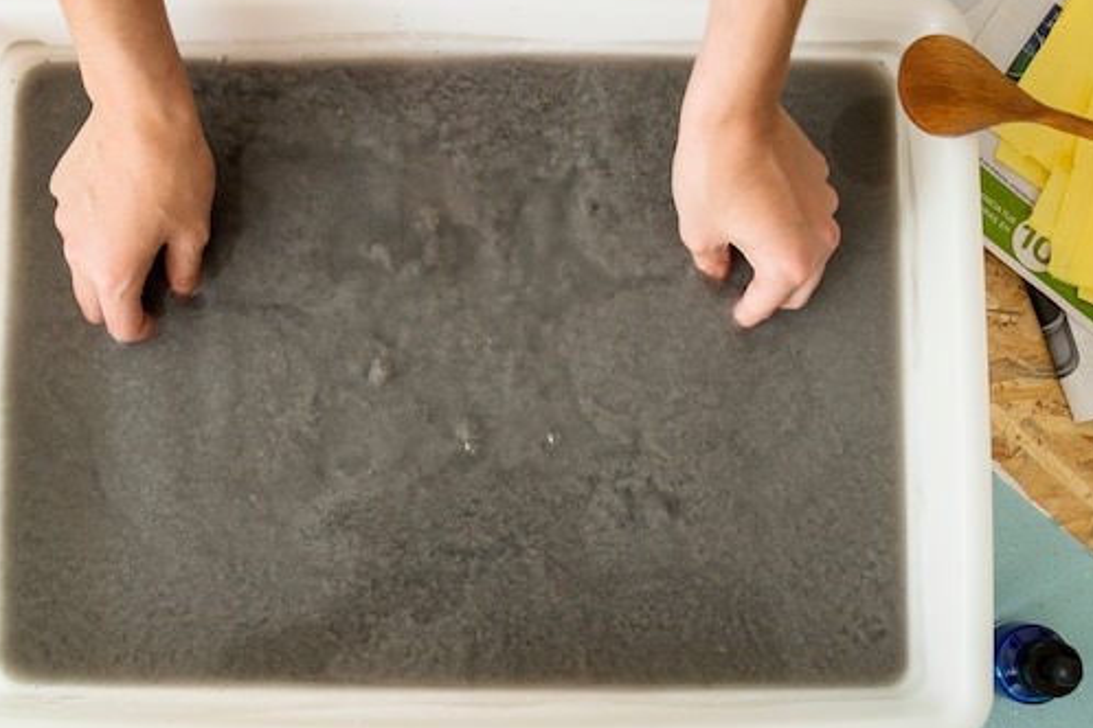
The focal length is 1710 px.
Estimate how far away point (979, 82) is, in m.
0.92
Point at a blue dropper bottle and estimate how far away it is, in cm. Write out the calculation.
Pixel: (1034, 663)
Edge pixels: (993, 641), (1076, 685)
Size in pixels = √((1076 - 993)² + (685 - 641)²) = 94 px
Actual size ≈ 5.6 cm
Distance = focal length × actual size / size in pixels = 1710 × 5.6 / 94 = 101.9 cm
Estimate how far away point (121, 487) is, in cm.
90.3
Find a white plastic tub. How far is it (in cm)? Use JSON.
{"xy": [426, 713], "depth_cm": 88.6}
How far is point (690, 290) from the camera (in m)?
0.91
